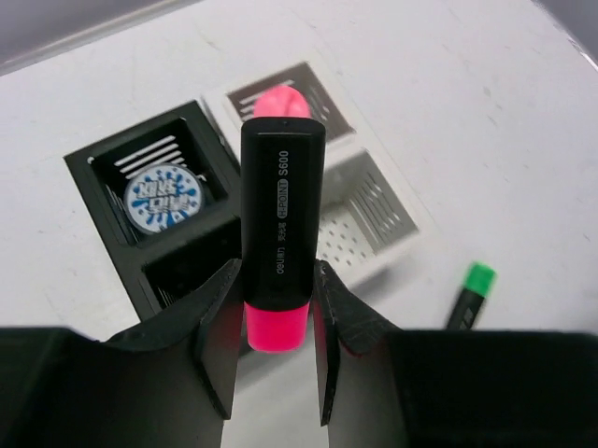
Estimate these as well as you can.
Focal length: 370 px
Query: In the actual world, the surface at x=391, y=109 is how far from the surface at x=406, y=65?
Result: 7.2 cm
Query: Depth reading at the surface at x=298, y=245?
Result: 12.3 cm
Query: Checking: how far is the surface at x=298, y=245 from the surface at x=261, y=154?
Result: 3.3 cm
